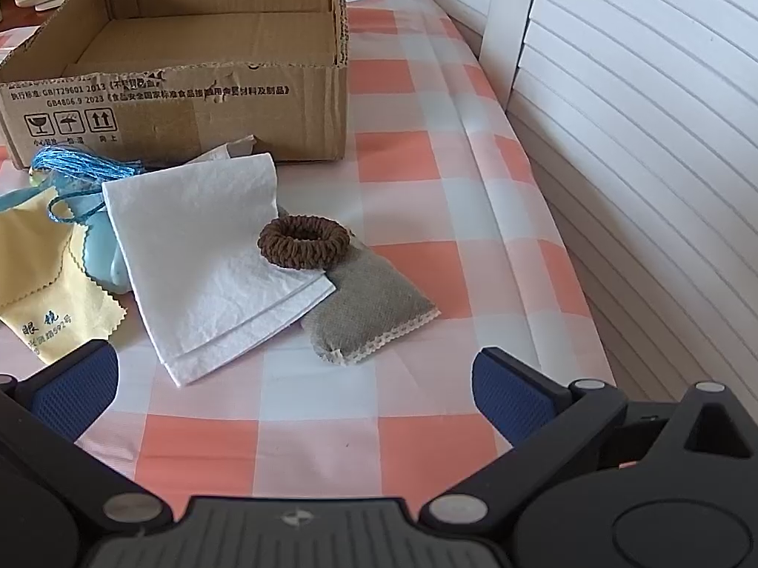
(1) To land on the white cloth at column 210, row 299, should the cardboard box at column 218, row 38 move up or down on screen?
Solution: down
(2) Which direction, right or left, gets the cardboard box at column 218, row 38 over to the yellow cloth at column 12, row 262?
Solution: left
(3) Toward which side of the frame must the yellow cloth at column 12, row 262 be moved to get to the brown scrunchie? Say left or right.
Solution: right
